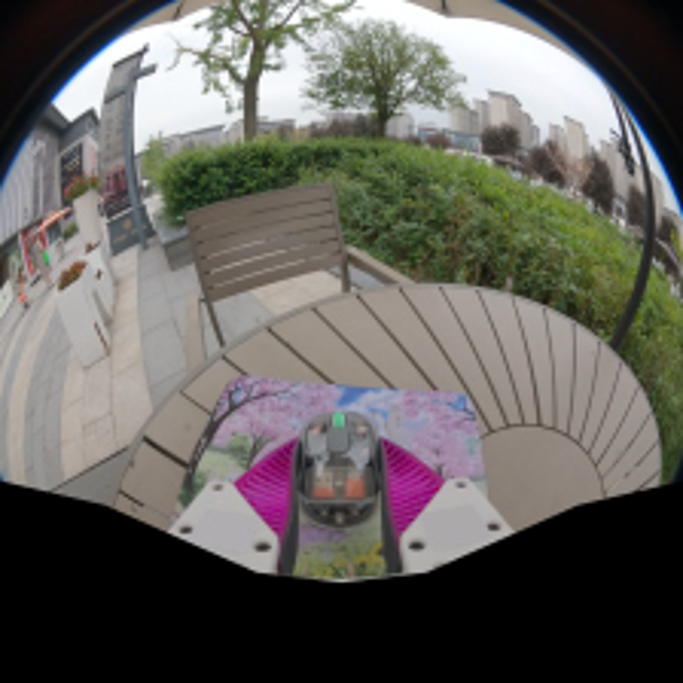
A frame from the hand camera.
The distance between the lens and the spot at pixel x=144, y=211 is 324 cm.
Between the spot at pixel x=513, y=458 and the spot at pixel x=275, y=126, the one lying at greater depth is the spot at pixel x=275, y=126.
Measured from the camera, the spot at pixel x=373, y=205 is 212 cm away.
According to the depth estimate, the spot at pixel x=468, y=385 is 28 cm from the camera.
